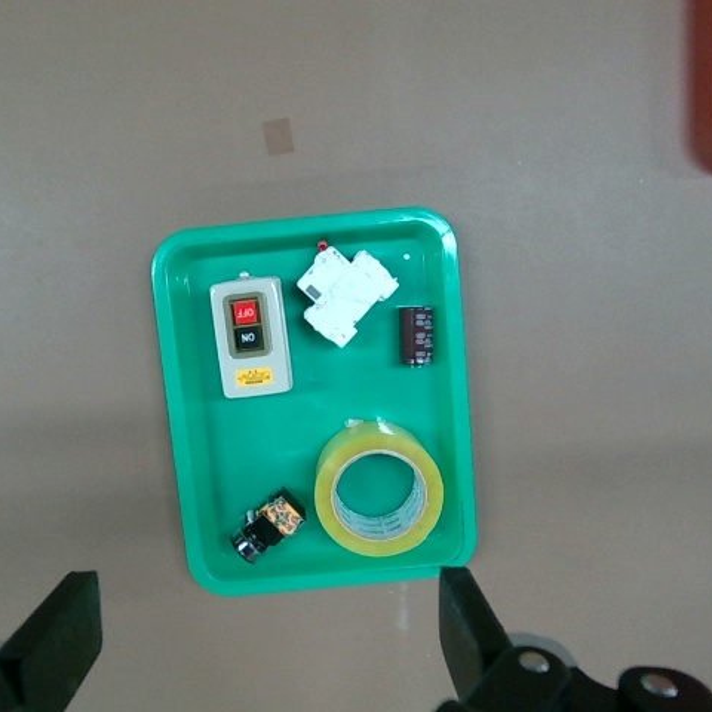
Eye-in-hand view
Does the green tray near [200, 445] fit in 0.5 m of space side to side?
yes

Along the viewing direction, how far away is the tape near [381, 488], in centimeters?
54.1 cm

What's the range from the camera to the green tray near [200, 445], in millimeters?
524 mm

